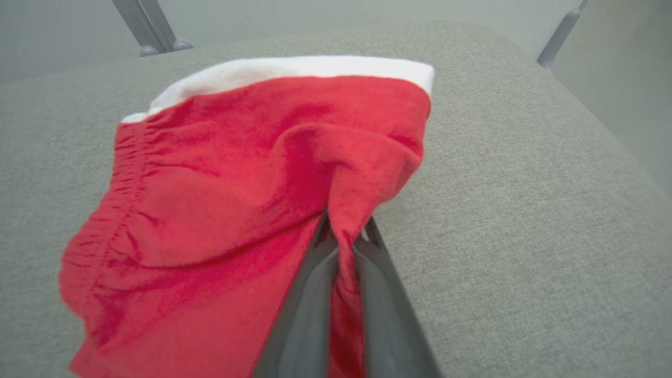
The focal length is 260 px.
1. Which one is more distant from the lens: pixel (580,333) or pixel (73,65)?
pixel (73,65)
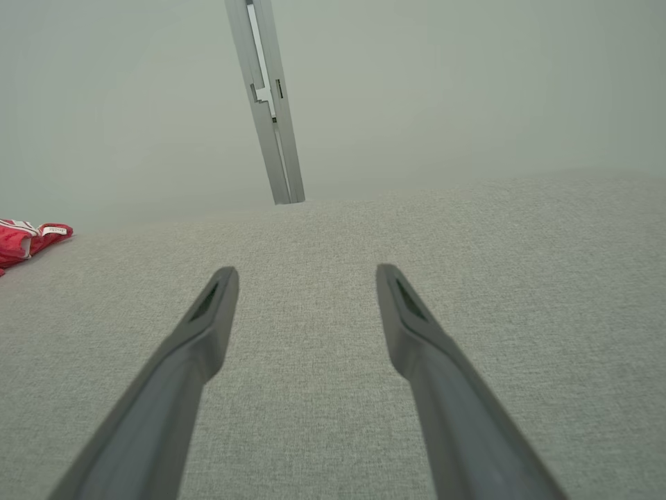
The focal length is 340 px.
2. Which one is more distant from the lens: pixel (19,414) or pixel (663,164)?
pixel (663,164)
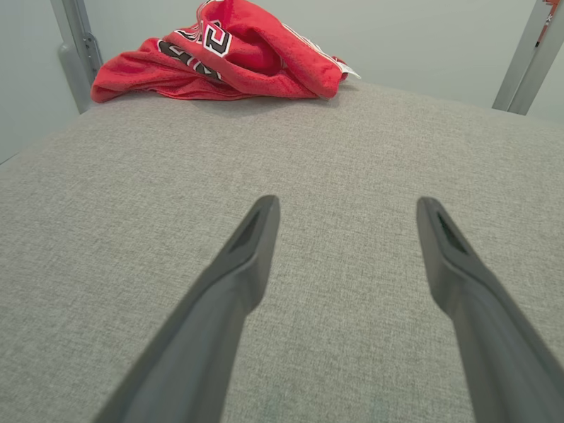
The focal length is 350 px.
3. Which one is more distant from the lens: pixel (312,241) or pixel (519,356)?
pixel (312,241)
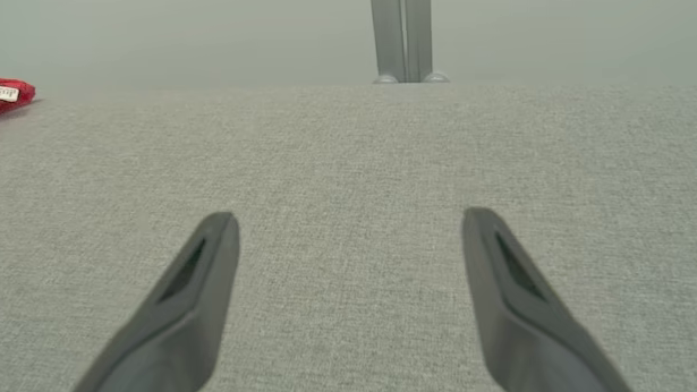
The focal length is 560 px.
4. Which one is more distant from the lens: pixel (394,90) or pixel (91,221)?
pixel (394,90)
